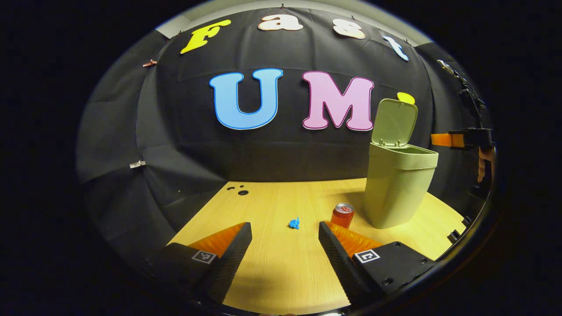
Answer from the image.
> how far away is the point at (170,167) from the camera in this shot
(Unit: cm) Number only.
57.5
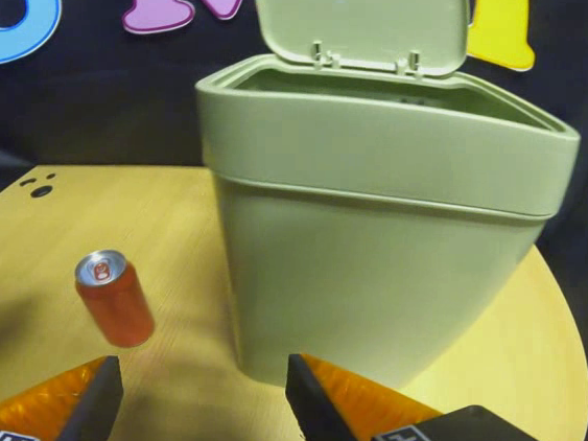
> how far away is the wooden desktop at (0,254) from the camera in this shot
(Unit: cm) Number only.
41.3
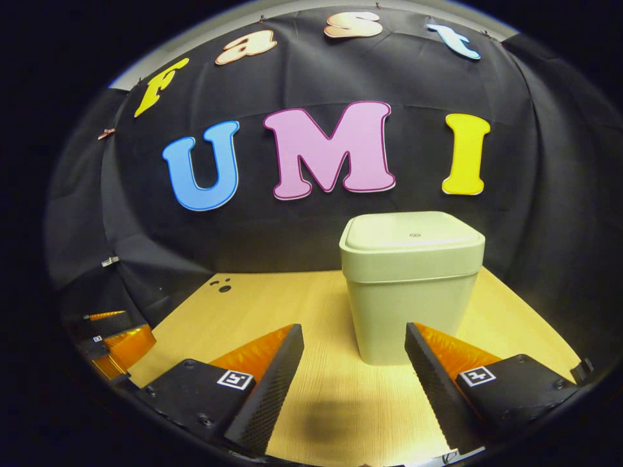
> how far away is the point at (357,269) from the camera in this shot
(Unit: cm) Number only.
24.7
